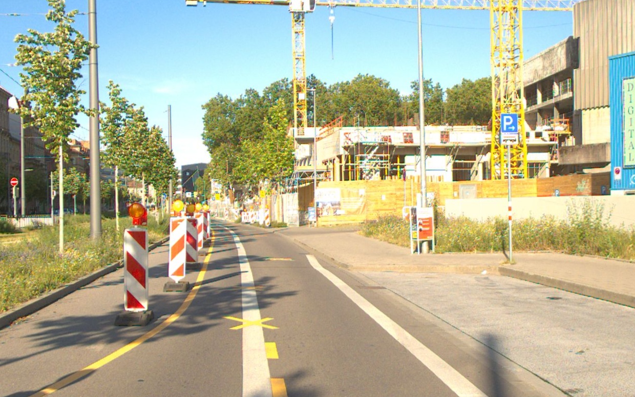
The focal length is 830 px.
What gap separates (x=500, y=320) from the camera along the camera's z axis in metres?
10.8

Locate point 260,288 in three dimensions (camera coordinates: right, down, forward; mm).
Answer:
(-1054, 1579, 15250)

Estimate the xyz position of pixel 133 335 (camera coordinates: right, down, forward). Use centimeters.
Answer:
(-215, 152, 970)

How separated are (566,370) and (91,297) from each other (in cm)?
848

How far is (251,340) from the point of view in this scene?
9.40m

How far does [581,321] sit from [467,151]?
215ft

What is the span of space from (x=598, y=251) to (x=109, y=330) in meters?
13.0

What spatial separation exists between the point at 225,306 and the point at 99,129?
1558 centimetres

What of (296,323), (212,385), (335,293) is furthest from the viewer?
(335,293)

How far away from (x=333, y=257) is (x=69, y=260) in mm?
8041

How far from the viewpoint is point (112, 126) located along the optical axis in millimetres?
32396

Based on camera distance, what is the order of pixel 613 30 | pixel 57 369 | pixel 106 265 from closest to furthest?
pixel 57 369 → pixel 106 265 → pixel 613 30

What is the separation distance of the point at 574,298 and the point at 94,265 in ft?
36.3

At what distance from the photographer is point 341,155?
7116cm

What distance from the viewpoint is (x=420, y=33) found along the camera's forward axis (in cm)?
2348

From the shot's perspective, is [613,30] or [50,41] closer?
[50,41]

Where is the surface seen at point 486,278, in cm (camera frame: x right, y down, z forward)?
(339, 152, 1649)

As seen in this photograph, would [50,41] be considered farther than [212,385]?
Yes

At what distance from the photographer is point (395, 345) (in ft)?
29.9

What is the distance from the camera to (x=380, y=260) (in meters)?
20.5

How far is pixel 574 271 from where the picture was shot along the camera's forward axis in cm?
1538

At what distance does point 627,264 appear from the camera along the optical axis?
644 inches

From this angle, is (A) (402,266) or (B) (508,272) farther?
(A) (402,266)
